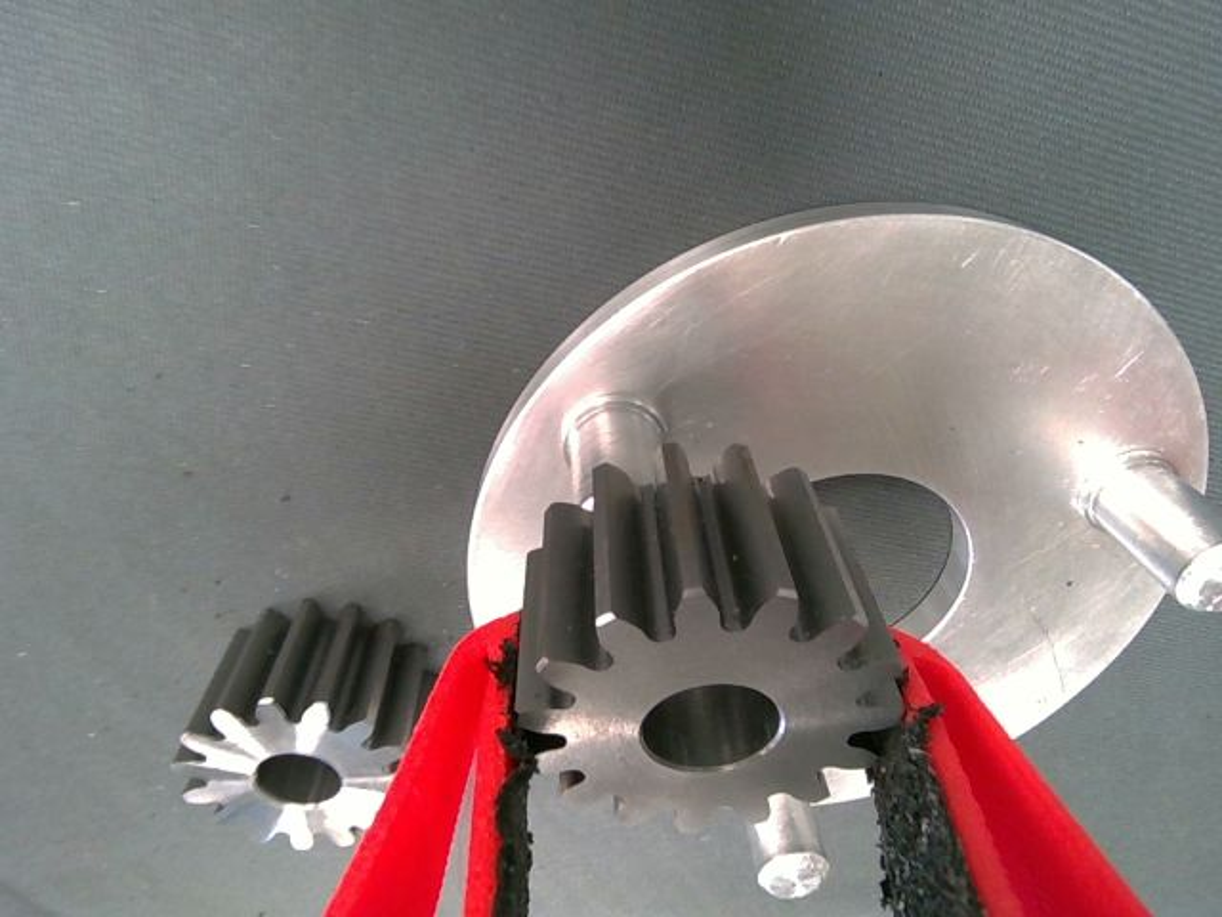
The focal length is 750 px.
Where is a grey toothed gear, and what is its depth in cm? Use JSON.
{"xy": [711, 658], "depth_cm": 7.3}
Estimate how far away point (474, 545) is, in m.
0.127
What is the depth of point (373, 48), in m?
0.095
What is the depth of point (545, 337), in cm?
11.7
